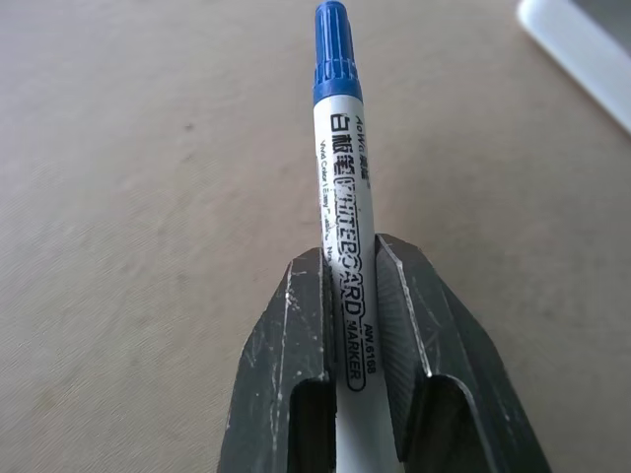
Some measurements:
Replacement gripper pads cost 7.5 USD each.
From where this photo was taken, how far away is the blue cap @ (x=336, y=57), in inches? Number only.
4.0
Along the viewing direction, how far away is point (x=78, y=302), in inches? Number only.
4.1
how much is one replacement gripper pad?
7.5 USD
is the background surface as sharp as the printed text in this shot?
No, the background is softer and blurrier than the text.
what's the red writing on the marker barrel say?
The writing is black, not red; it reads "WHITEBOARD MARKER".
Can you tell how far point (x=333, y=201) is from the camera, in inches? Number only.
3.6
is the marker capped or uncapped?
The marker is capped.
